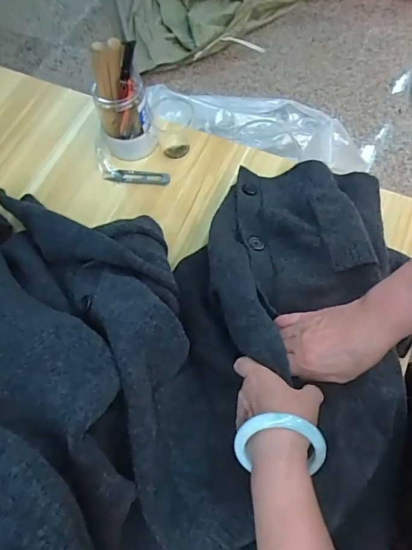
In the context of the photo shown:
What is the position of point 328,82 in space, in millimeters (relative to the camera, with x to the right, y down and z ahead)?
(477, -747, 1642)

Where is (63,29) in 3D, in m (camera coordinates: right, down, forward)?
(-0.577, -0.992, 1.710)

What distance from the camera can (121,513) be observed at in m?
0.340

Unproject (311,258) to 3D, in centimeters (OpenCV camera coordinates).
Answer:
(13.0, -2.0, 51.8)

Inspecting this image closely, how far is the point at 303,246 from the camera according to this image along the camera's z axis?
1.731 feet

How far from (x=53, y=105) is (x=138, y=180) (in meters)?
0.215

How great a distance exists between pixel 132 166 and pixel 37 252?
0.210 metres

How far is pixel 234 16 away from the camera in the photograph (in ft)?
5.388

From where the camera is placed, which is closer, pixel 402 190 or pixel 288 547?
pixel 288 547

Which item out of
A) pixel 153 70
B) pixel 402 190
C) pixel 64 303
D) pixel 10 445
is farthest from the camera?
pixel 153 70

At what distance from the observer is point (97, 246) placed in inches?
19.37

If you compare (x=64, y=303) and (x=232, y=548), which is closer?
(x=232, y=548)

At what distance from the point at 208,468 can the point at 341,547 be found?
0.568 feet

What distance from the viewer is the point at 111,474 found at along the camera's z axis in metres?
0.333

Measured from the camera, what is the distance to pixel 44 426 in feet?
1.133

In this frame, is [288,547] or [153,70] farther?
[153,70]

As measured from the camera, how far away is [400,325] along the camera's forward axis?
36.2 cm

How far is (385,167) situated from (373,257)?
3.753 feet

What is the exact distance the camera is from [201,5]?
165.0cm

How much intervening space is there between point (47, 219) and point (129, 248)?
4.49 inches

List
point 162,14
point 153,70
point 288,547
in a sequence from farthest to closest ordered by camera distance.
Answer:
point 162,14 → point 153,70 → point 288,547

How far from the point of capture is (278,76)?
1641mm

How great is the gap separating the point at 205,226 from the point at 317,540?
42.5 cm
